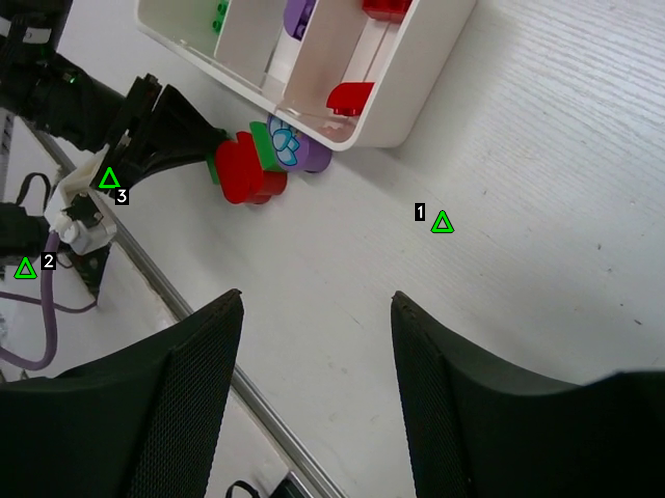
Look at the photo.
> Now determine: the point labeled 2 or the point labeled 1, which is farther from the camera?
The point labeled 2.
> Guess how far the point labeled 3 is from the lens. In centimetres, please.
34 cm.
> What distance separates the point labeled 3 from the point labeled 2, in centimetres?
65 cm.
